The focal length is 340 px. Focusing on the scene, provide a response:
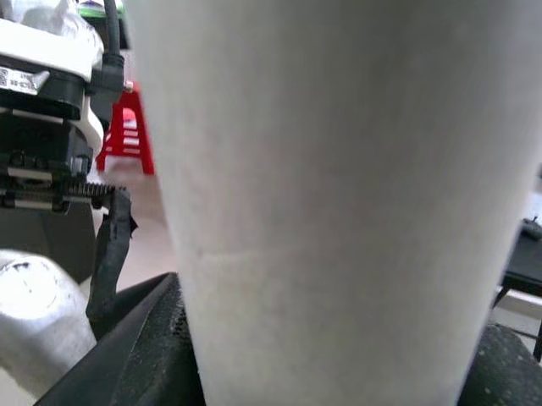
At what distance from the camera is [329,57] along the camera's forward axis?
0.042 meters

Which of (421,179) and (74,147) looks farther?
(74,147)

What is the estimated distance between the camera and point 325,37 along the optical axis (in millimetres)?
41

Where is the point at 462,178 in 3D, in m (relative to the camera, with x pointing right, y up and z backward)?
(0.026, 0.003, -0.048)

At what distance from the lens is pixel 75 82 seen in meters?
0.156

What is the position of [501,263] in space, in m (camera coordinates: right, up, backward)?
(0.040, -0.011, -0.060)

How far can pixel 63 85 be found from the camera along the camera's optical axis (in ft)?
0.497

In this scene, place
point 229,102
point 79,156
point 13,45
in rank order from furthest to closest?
1. point 79,156
2. point 13,45
3. point 229,102

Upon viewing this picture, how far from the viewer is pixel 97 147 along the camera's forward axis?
21.1cm

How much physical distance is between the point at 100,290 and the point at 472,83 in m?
0.239

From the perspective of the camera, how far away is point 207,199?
52 millimetres

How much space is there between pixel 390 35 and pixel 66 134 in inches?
7.34

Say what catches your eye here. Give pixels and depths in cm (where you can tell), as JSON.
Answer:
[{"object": "leg", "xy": [339, 212], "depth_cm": 4.9}, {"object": "red stool", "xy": [128, 139]}]

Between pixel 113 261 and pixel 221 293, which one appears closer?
pixel 221 293

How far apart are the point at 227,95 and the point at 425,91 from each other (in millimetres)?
25

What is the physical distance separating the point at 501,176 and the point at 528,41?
0.018 metres

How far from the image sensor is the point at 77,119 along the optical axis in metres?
0.170

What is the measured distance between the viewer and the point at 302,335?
0.057m
